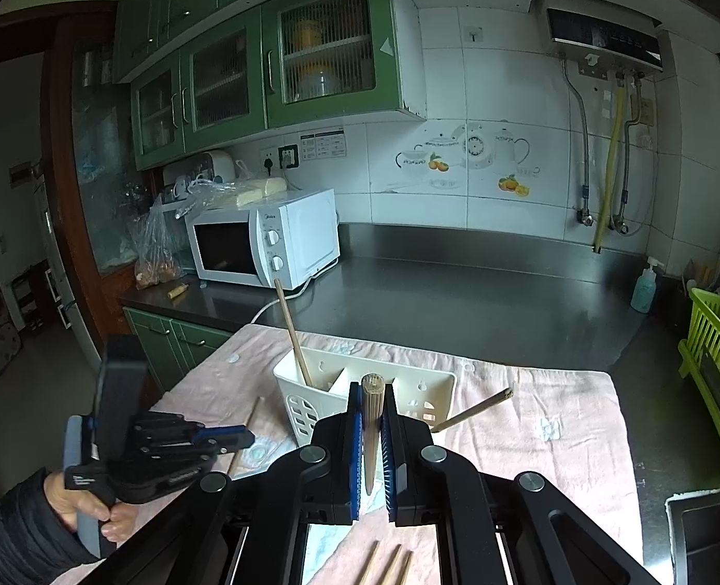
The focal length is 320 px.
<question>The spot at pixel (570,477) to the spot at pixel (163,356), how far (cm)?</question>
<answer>~128 cm</answer>
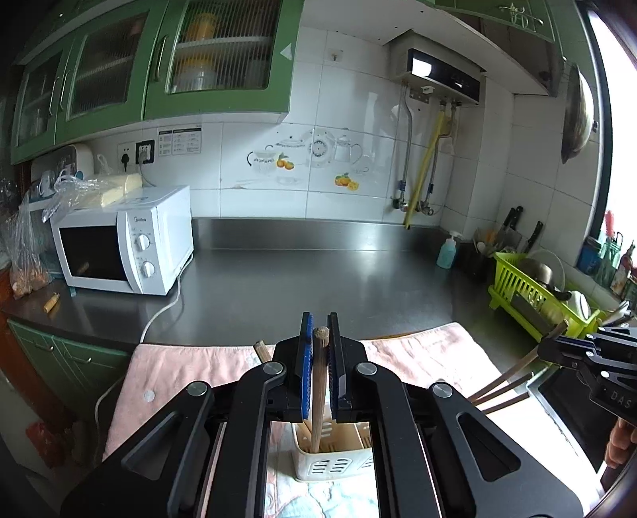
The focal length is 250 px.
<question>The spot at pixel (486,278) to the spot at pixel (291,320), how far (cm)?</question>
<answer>~81 cm</answer>
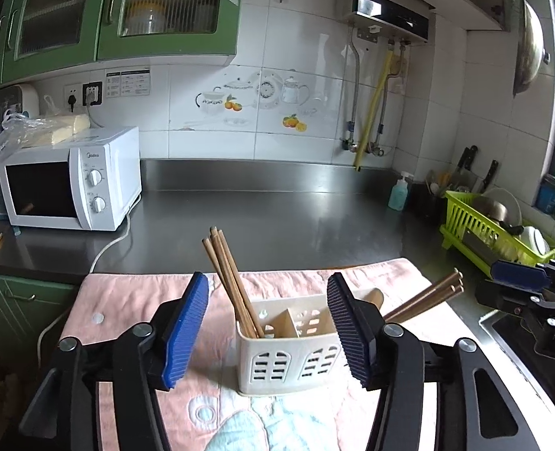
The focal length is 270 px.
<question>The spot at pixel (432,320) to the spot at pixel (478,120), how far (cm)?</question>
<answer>~92 cm</answer>
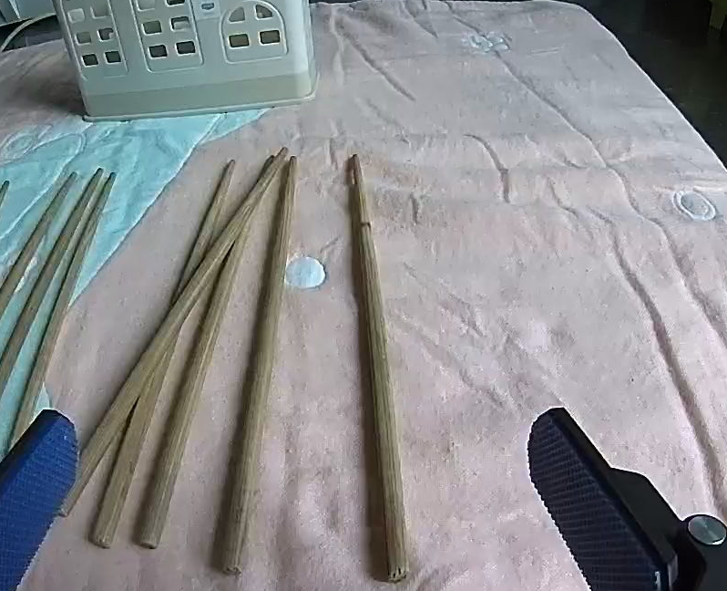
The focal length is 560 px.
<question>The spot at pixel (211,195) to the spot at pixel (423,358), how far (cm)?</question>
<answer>~16 cm</answer>
